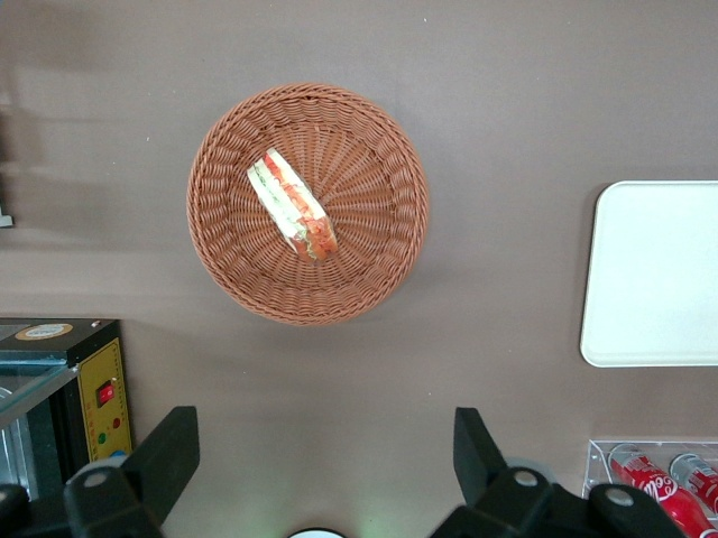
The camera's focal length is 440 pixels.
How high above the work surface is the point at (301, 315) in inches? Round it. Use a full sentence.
Measured up from the work surface, the point at (301, 315) is at 2 inches.

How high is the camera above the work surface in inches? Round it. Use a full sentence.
The lens's height over the work surface is 23 inches.

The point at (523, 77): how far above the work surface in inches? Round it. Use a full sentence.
Measured up from the work surface, the point at (523, 77) is at 0 inches.

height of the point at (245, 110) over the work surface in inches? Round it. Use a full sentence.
The point at (245, 110) is 2 inches above the work surface.

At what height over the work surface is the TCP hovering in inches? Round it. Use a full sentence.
The fingertips are 17 inches off the work surface.

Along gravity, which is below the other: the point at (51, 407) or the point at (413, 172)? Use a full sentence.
Of the point at (51, 407) and the point at (413, 172), the point at (413, 172) is lower.

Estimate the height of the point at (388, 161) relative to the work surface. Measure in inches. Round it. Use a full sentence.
Measured up from the work surface, the point at (388, 161) is at 1 inch.

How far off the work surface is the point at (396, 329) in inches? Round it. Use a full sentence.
Measured up from the work surface, the point at (396, 329) is at 0 inches.

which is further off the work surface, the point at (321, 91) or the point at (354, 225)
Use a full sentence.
Of the point at (321, 91) and the point at (354, 225), the point at (321, 91) is higher.

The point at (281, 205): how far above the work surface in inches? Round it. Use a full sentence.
The point at (281, 205) is 4 inches above the work surface.

